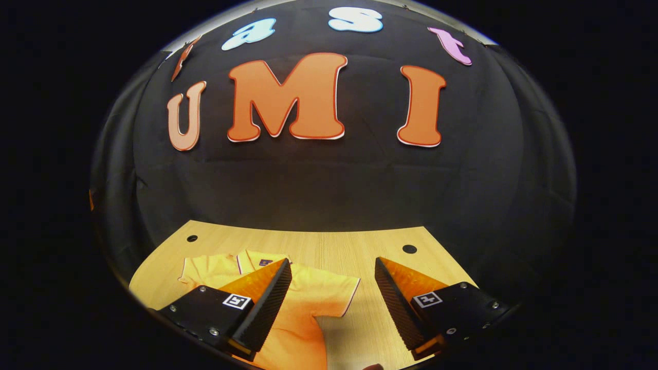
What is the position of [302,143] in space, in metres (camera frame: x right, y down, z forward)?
(-0.078, -0.143, 0.437)

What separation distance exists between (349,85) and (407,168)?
32.9cm

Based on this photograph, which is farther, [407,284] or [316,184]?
[316,184]

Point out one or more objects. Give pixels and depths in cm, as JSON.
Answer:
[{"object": "yellow polo shirt", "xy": [303, 297], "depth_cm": 29.4}, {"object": "pale wooden table", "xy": [329, 249], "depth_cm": 49.3}]

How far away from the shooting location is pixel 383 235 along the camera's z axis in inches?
22.03

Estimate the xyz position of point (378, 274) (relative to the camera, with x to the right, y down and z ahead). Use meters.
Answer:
(0.044, 0.088, 0.128)

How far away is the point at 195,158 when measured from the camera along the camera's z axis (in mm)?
452

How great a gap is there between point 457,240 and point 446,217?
0.430 feet

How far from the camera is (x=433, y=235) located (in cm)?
60.9

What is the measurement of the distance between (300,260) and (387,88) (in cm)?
61.6

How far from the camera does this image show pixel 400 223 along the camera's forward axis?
1.886 ft

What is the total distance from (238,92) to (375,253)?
2.298 ft

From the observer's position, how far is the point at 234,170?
47.6 cm

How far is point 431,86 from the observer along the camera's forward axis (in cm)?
34.8

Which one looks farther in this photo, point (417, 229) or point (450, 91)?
point (417, 229)

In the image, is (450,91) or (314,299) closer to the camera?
(314,299)

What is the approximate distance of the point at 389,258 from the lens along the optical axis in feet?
1.430

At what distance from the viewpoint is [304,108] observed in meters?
0.392
